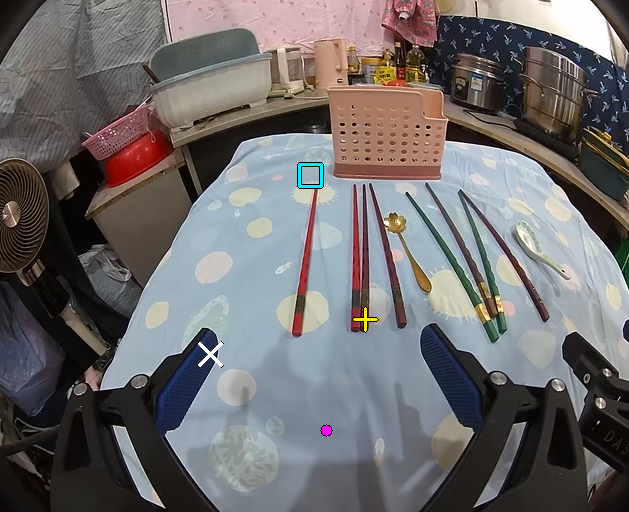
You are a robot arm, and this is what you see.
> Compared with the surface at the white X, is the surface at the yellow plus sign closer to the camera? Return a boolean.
False
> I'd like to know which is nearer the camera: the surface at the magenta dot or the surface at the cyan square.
The surface at the magenta dot
